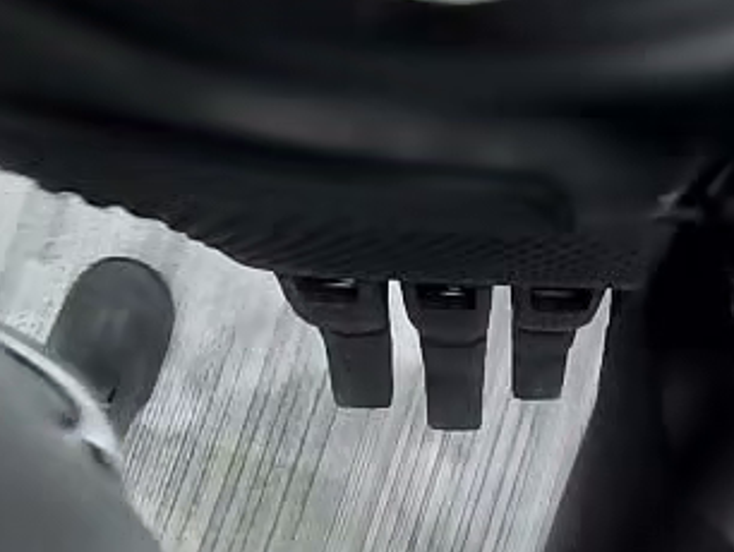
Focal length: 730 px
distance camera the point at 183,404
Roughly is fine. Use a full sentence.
The camera sees the point at 183,404 at a depth of 57 cm.

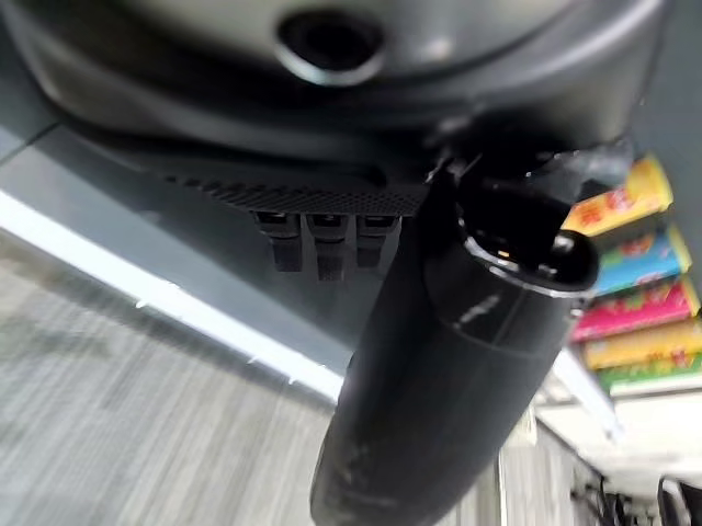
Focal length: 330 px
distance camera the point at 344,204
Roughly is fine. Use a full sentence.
The camera sees the point at 344,204 at a depth of 7 cm.

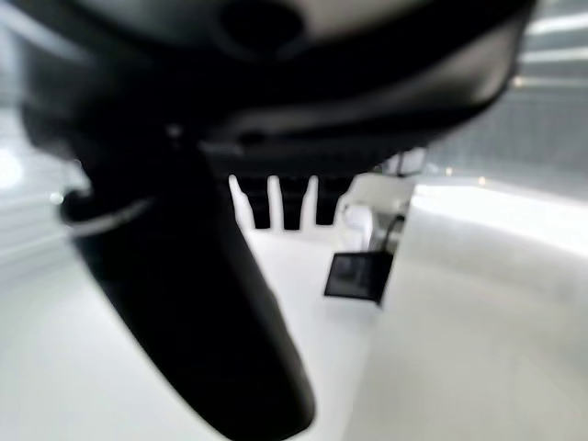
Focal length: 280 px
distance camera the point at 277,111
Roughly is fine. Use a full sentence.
The camera sees the point at 277,111 at a depth of 5 cm.

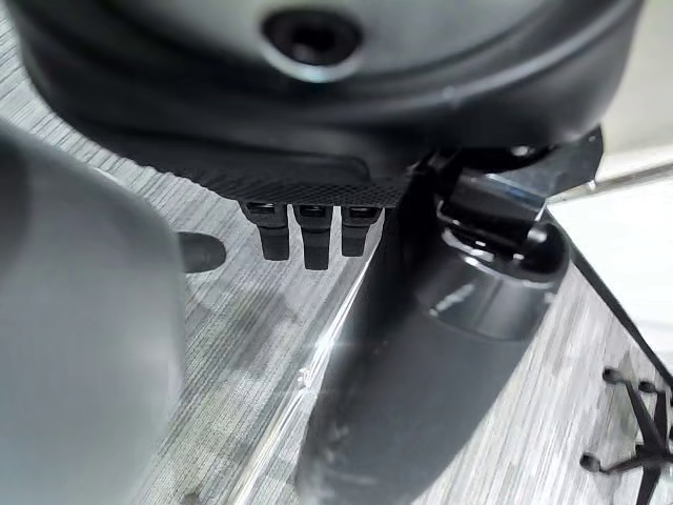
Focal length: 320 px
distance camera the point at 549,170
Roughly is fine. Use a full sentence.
The camera sees the point at 549,170 at a depth of 6 cm.

